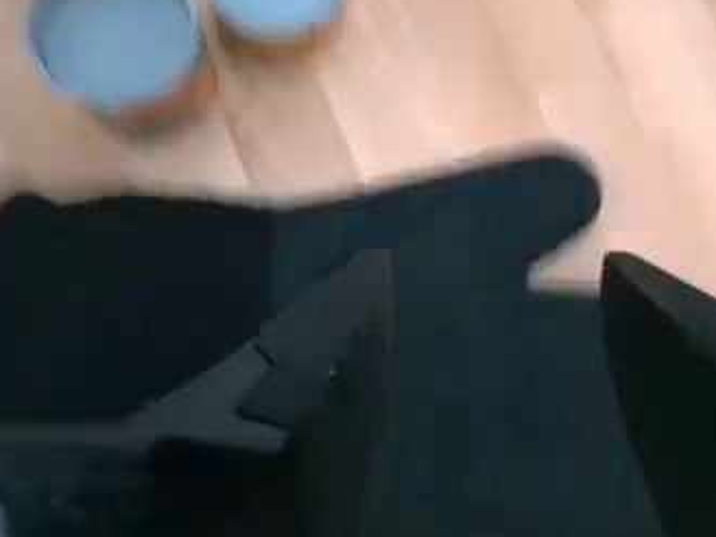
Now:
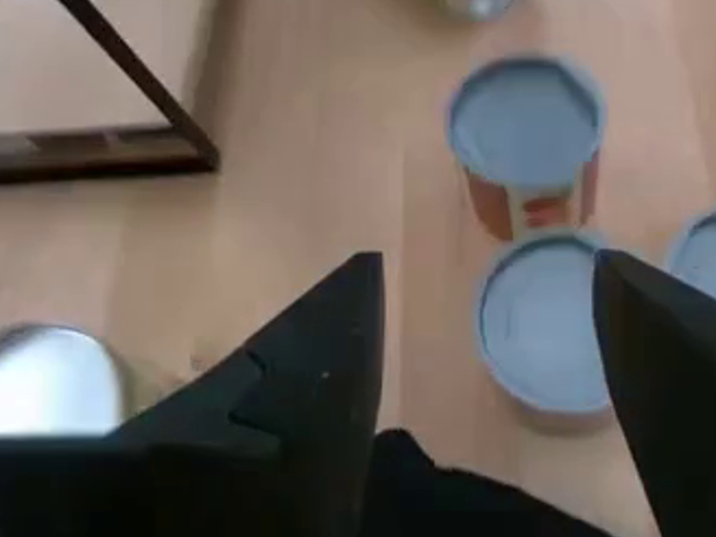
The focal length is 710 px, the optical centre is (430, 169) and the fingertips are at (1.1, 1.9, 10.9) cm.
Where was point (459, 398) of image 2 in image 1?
[60, 139]
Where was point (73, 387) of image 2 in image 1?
out of view
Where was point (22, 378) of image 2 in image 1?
out of view
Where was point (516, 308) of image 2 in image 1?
[75, 37]
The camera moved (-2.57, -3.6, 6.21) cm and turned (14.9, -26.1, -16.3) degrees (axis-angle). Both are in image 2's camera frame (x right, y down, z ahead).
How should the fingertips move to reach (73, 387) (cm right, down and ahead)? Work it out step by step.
Same point in image 1: out of view, so can't triangulate
Depth ≈ 21.3 cm
Right of the camera = (x - centre x) * depth / focal length = (73 - 430) * 21.3 / 710 = -10.7 cm
Down from the camera = (y - centre y) * depth / focal length = (387 - 169) * 21.3 / 710 = 6.5 cm
From the fingertips = (right, down, depth) - fingertips = (-10.7, 6.5, 21.3) - (1.1, 1.9, 10.9) = (-11.8, 4.6, 10.4) cm
Between the fingers? no
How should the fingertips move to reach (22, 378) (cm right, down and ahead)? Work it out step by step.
Same point in image 1: out of view, so can't triangulate
Depth ≈ 21.7 cm
Right of the camera ≈ -12.6 cm
Down from the camera ≈ 6.5 cm
From the fingertips = (right, down, depth) - fingertips = (-12.6, 6.5, 21.7) - (1.1, 1.9, 10.9) = (-13.7, 4.6, 10.8) cm
Between the fingers? no
